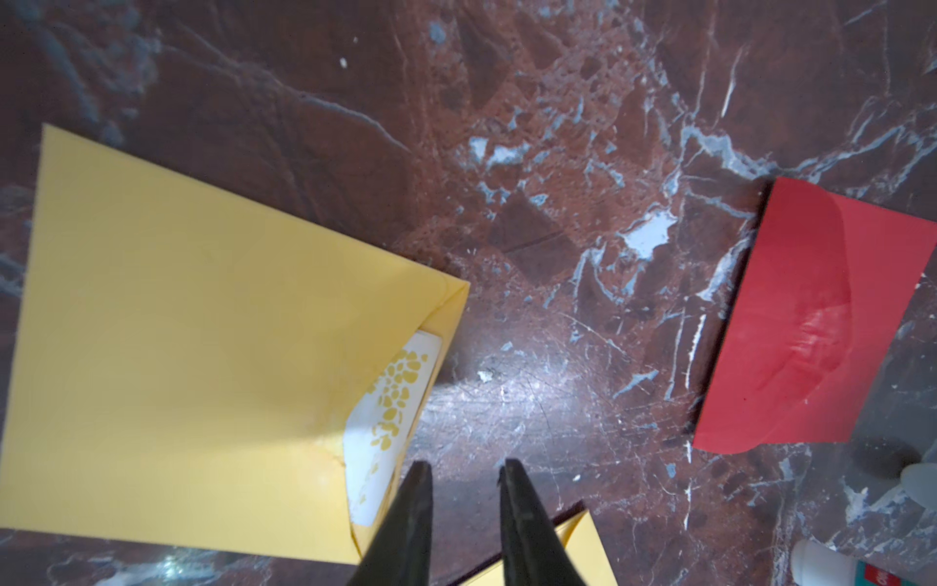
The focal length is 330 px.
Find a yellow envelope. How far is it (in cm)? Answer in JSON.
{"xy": [213, 324], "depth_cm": 8.6}
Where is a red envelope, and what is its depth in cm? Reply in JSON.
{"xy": [841, 255], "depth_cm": 11.6}
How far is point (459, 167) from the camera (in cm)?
10.2
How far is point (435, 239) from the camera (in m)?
0.11
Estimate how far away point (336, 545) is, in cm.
11.4
